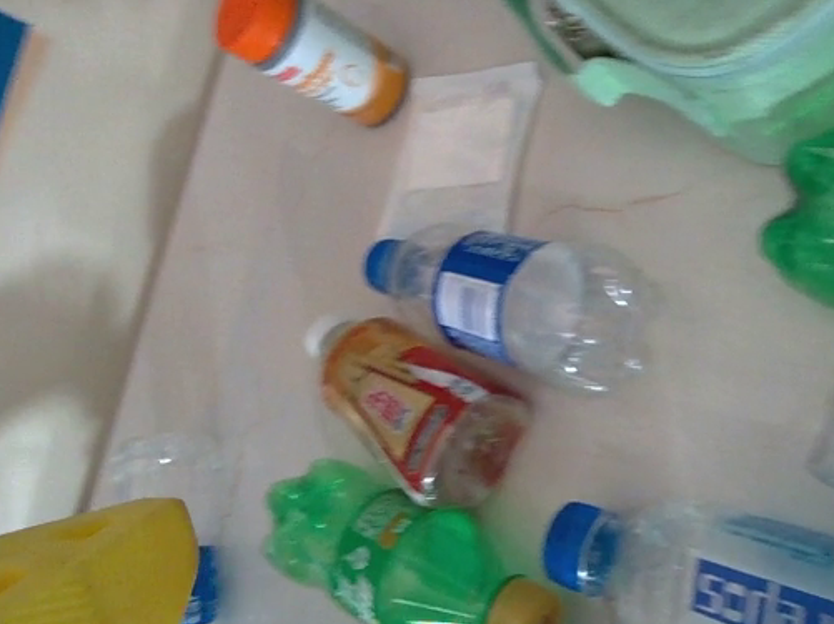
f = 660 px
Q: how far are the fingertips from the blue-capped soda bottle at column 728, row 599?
130 millimeters
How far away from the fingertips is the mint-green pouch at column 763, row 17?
166 millimeters
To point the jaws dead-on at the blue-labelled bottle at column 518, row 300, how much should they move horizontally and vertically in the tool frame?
1 millimeter right / 46 millimeters down
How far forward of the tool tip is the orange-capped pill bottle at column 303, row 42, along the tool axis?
317 millimeters
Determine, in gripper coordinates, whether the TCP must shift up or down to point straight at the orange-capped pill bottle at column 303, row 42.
up
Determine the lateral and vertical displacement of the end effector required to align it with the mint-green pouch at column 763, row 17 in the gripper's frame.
71 millimeters right / 61 millimeters up
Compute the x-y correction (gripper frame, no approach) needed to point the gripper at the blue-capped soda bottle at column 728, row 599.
63 millimeters right / 94 millimeters down
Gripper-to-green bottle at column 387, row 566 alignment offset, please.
52 millimeters left / 147 millimeters down
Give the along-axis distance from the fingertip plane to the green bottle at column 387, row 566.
121 millimeters
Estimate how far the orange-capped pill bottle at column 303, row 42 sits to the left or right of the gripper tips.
118 millimeters left
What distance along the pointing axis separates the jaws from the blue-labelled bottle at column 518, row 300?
165 millimeters
